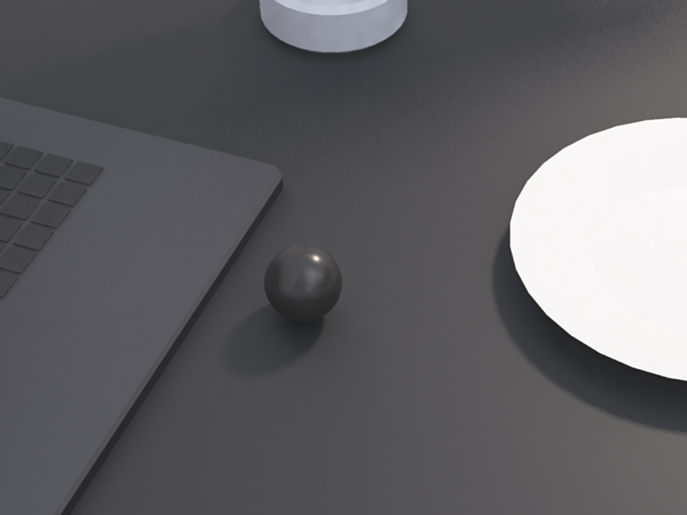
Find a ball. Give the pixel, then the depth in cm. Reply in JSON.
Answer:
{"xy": [303, 282], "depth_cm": 89.8}

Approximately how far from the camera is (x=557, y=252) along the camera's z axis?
944 mm

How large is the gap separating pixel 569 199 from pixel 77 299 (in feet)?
0.882

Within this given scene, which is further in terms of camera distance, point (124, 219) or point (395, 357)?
point (124, 219)

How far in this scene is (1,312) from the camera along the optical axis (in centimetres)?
91.7

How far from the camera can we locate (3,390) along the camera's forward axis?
87.7 centimetres

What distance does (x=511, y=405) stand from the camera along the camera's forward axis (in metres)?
0.880

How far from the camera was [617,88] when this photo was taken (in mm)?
1065

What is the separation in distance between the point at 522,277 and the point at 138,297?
0.644 feet

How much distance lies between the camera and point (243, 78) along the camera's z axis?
107.9 cm

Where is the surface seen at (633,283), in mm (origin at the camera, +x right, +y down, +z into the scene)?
(151, 14, 936)

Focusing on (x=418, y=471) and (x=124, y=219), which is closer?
(x=418, y=471)

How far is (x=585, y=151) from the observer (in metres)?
0.997

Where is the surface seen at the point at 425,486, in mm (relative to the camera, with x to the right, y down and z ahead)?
(38, 107, 844)

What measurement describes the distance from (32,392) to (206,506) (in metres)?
0.108

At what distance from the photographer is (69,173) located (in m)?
0.996

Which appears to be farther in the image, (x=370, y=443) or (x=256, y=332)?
(x=256, y=332)

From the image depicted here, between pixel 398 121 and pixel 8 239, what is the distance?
0.238 m
